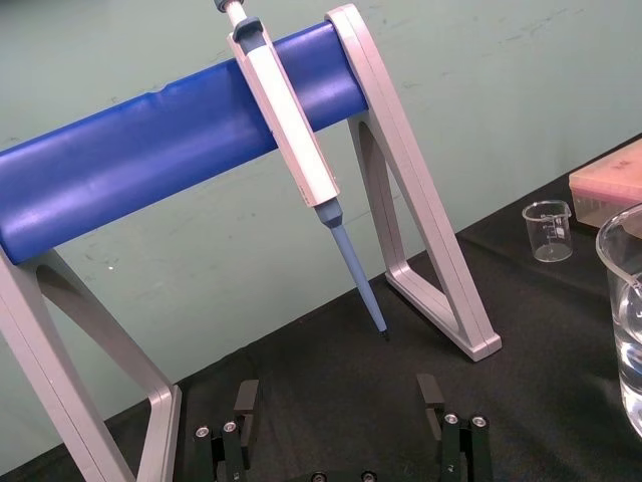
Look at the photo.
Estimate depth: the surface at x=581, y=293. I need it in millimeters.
~301 mm
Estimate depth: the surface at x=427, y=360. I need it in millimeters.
~310 mm
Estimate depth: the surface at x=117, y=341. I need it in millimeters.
~345 mm
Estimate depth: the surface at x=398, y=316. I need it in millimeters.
~369 mm
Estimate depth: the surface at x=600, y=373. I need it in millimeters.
~240 mm
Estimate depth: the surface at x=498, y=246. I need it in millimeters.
~396 mm
